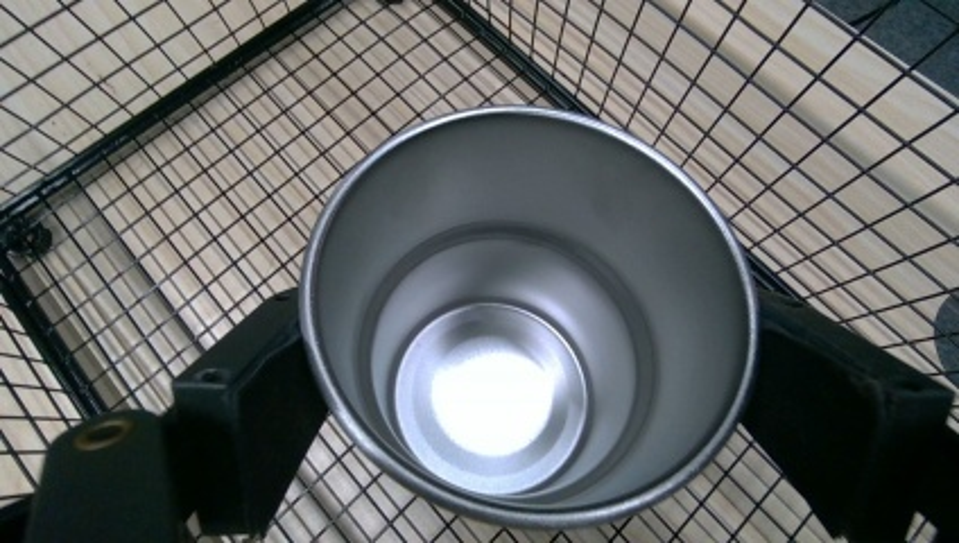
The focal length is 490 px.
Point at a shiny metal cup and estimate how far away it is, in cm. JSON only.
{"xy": [528, 304], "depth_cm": 12.8}
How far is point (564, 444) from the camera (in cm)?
12.1
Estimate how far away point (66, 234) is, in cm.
18.6
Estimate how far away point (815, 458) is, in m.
0.067
